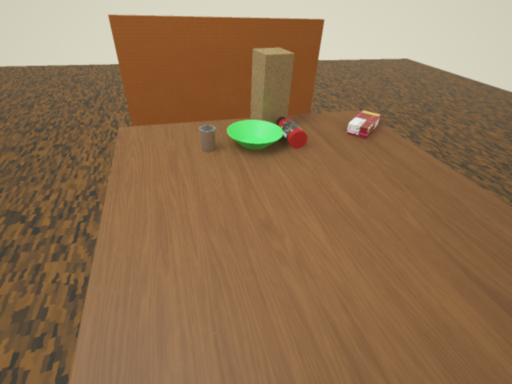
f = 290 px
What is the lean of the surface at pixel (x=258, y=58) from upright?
0°
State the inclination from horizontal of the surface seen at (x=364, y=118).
0°
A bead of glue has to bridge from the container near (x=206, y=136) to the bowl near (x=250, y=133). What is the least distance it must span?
3.0 cm
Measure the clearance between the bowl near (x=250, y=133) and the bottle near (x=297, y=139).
0.7 cm
